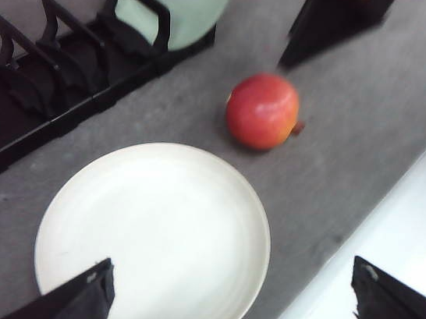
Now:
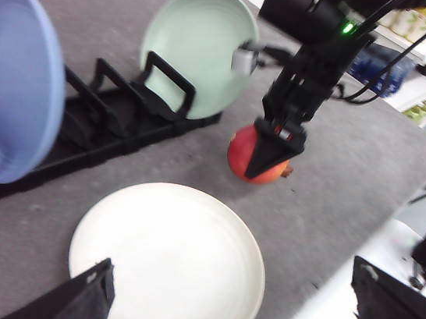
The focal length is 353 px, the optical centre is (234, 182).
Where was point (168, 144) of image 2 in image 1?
[150, 88]
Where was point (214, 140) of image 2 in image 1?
[209, 71]
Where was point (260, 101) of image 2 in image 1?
[268, 2]
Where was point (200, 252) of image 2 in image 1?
[195, 221]
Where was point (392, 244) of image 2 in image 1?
out of view
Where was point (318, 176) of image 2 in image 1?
[344, 93]
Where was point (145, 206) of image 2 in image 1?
[125, 176]
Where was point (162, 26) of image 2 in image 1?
out of view
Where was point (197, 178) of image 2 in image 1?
[188, 126]
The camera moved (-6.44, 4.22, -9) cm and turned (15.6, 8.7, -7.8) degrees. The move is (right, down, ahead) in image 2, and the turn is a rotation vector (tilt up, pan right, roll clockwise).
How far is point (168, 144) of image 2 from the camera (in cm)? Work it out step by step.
Match in image 1: (150, 88)
Lens distortion: small
With the camera's turn undone = (150, 88) rotated by (-15.6, -8.7, 7.8) degrees = (103, 170)
Shift in x = 103 − 168 = -65 px
Pixels from centre = 103 − 234 = -131 px
Depth = (focal length × move right − pixels from centre × move ahead) / shift = (353 × (-6.44) − (-131) × (-9)) / (-65) = (-2273.32 − 1179) / (-65) = -3452.32 / (-65) = 53.1 cm
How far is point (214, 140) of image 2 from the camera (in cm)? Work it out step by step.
Match in image 1: (209, 71)
Lens distortion: small
With the camera's turn undone = (209, 71) rotated by (-15.6, -8.7, 7.8) degrees = (165, 163)
Shift in x = 165 − 214 = -49 px
Pixels from centre = 165 − 234 = -69 px
Depth = (focal length × move right − pixels from centre × move ahead) / shift = (353 × (-6.44) − (-69) × (-9)) / (-49) = (-2273.32 − 621) / (-49) = -2894.32 / (-49) = 59.1 cm
